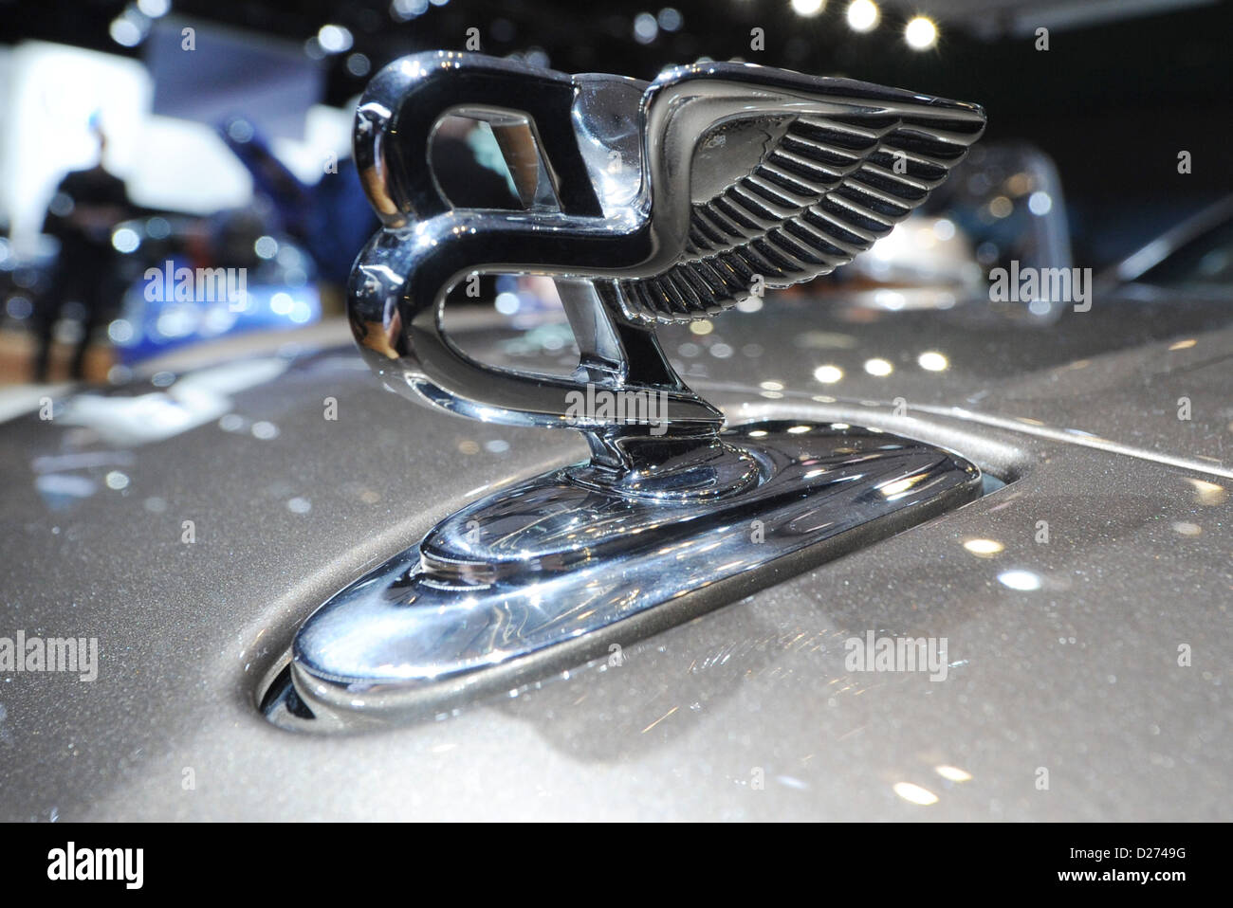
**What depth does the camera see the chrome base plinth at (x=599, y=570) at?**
0.180 m

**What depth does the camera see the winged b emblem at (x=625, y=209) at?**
0.173 m

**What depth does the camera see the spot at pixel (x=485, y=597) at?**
0.177 m

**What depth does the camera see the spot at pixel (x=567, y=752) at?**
0.156 m

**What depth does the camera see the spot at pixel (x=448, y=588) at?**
0.181 m

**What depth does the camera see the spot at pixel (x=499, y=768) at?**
0.155 m

